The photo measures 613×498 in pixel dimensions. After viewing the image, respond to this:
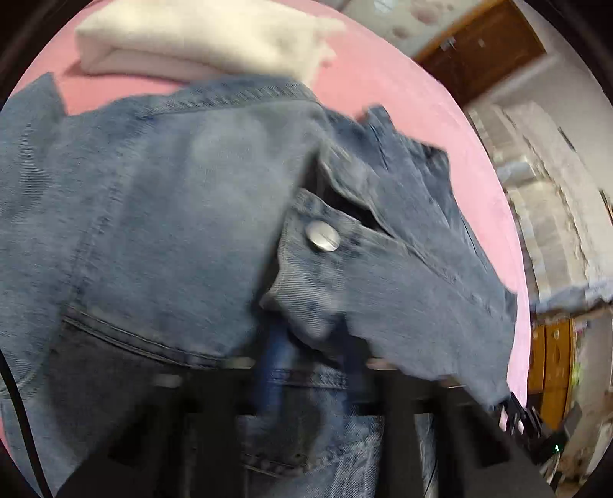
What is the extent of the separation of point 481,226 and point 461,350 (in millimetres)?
245

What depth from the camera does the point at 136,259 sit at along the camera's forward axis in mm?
80

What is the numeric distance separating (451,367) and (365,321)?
119 millimetres

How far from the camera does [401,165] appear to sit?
0.19 m

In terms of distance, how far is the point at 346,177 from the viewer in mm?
130

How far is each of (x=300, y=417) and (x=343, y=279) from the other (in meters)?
0.07

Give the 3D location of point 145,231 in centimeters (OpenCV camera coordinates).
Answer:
(-7.0, -1.2, 8.4)

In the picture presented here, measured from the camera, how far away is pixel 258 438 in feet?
0.27

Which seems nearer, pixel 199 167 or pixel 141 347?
pixel 141 347

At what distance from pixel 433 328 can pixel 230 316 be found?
0.455 ft

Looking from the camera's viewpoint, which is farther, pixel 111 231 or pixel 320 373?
pixel 320 373

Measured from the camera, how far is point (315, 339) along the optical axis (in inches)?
3.95

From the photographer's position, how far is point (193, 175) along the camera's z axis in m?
0.10

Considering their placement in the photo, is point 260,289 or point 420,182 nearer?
point 260,289

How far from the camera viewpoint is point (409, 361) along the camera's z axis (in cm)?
13.0

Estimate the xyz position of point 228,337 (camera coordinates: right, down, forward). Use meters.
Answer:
(-0.032, 0.032, 0.090)

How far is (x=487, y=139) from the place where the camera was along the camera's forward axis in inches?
43.55
